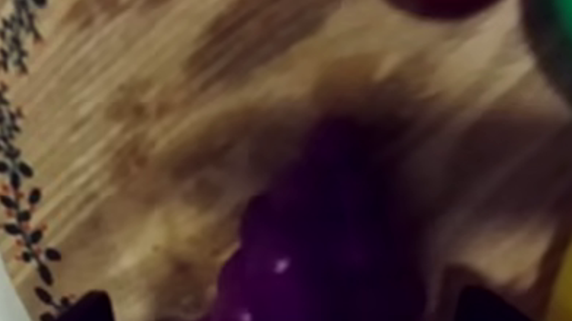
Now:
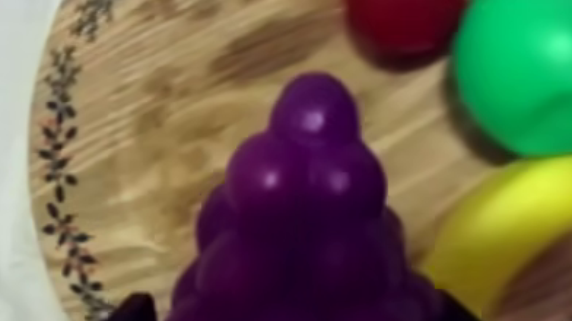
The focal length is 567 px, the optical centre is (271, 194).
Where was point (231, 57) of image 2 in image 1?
[212, 47]
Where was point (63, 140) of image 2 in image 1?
[28, 207]
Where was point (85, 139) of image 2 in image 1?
[54, 200]
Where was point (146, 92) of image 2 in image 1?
[113, 121]
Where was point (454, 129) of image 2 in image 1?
[556, 81]
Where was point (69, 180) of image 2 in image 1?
[51, 255]
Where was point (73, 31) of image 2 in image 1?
out of view
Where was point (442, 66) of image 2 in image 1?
out of view
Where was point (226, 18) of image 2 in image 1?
out of view
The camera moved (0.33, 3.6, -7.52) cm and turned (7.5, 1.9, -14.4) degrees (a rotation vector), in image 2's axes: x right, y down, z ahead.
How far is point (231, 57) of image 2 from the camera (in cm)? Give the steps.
Match in image 1: (212, 47)
Lens distortion: small
Without the rotation = (212, 47) rotated by (-7.5, -1.9, 14.4) degrees = (223, 111)
Disparity in y = 111 - 57 = 54 px
Pixels from centre = 111 - 194 = -83 px
Depth = (focal length * move down - pixels from centre * move ahead) / disparity = (567 * 3.6 - (-83) * (-7.52)) / 54 = (2041.2 - 624.16) / 54 = 1417.04 / 54 = 26.2 cm
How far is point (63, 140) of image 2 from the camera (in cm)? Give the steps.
Match in image 1: (28, 207)
Lens distortion: too large to triangulate
Depth ~ 28.4 cm
